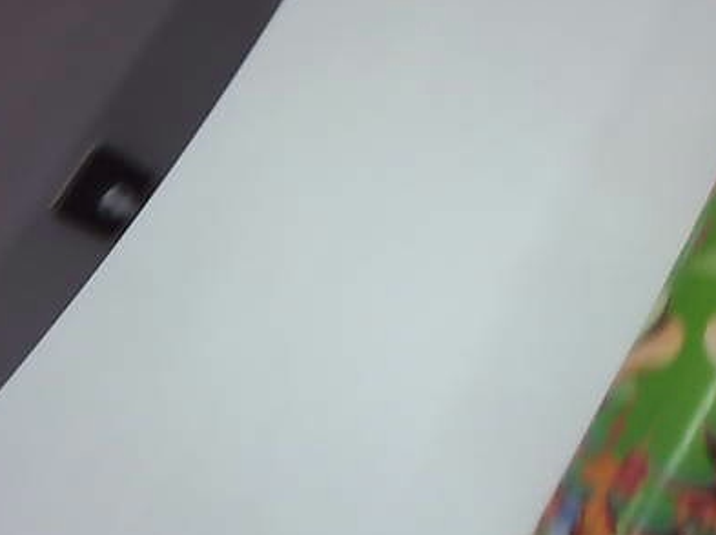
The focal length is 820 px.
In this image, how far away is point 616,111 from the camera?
1.259 feet

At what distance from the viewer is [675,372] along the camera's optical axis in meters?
0.272

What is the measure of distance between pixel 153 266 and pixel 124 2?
1.580 ft

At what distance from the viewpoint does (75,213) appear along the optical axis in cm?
95.2

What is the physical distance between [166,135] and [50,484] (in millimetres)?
613

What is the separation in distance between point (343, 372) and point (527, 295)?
9.7 cm

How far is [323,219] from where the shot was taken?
43.0 cm

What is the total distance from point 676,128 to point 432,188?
0.116 metres

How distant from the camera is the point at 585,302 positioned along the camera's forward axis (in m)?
0.364

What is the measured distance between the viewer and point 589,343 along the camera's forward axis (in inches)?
14.13

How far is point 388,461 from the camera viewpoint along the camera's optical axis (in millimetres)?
381

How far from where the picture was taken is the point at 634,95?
1.254 ft

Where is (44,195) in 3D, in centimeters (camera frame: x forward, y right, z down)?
(90.1, -33.0, -7.5)

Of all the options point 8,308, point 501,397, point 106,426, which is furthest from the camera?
point 8,308

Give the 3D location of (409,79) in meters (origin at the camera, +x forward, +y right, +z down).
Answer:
(0.433, 0.027, -0.097)

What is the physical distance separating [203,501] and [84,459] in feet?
0.256

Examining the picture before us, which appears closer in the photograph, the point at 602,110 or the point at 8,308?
the point at 602,110

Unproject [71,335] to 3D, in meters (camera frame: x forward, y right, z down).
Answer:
(0.473, -0.160, 0.039)

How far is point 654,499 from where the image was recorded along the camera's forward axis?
26.2 centimetres

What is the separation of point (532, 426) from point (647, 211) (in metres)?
0.109

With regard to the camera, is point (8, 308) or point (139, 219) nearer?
point (139, 219)

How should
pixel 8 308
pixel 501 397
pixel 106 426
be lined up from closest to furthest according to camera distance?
pixel 501 397 → pixel 106 426 → pixel 8 308
